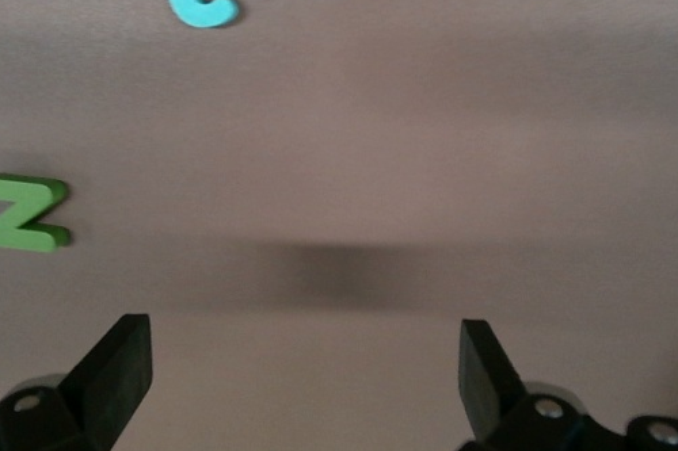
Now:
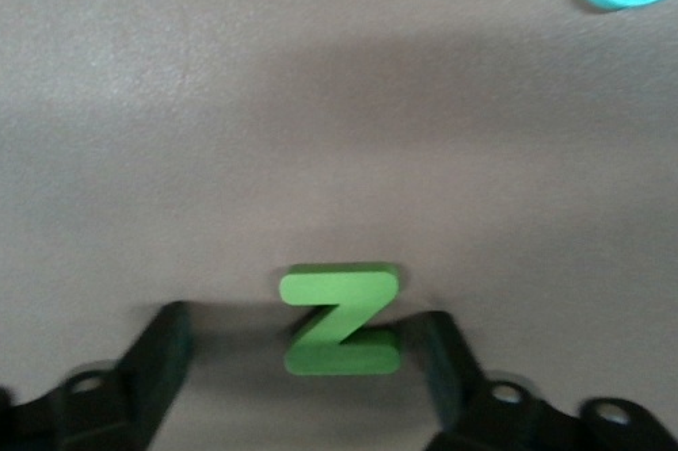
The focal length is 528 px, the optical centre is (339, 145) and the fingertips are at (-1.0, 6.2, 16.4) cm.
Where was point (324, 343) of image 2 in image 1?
[7, 226]
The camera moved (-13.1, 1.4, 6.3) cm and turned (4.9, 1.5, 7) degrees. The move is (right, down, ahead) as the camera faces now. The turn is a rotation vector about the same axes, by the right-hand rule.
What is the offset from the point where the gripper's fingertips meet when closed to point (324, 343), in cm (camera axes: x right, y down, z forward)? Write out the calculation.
Same point in image 1: (7, 226)
Lens distortion: small
Without the rotation = (7, 226) rotated by (-4.9, -1.5, -7) degrees = (-4, 317)
Parallax in x = -4 - 324 = -328 px
Pixels from centre = -4 - 339 = -343 px
Depth = (focal length * move right - pixels from centre * move ahead) / parallax = (528 * (-13.1) - (-343) * 6.3) / (-328) = (-6916.8 - (-2160.9)) / (-328) = -4755.9 / (-328) = 14.5 cm
Right of the camera = (x - centre x) * depth / focal length = (324 - 339) * 14.5 / 528 = -0.4 cm
Down from the camera = (y - centre y) * depth / focal length = (343 - 145) * 14.5 / 528 = 5.4 cm
From the fingertips = (right, down, depth) - fingertips = (-0.4, 5.4, 14.5) - (-1.0, 6.2, 16.4) = (0.6, -0.8, -1.9) cm
Between the fingers? yes
